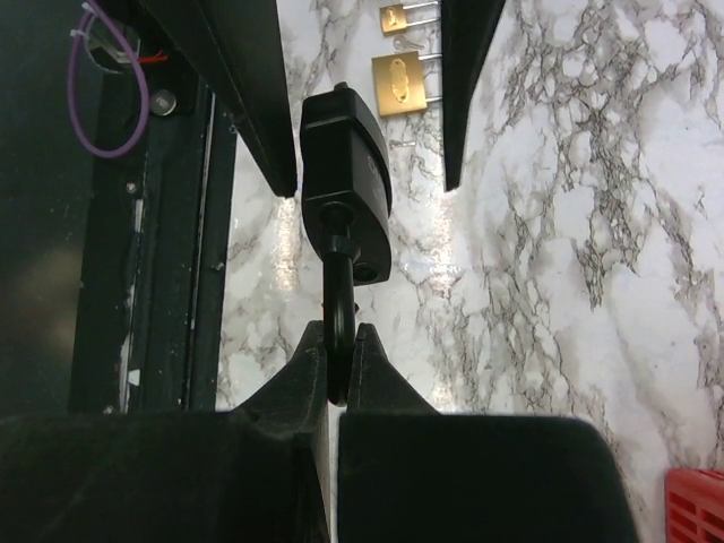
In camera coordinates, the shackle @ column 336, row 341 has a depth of 117 millimetres.
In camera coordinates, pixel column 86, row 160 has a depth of 496 millimetres.
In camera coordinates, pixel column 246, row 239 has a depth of 474 millimetres.
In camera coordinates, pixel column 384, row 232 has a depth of 147 millimetres.
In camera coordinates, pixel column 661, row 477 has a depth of 416 millimetres.
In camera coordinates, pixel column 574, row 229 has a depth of 449 millimetres.
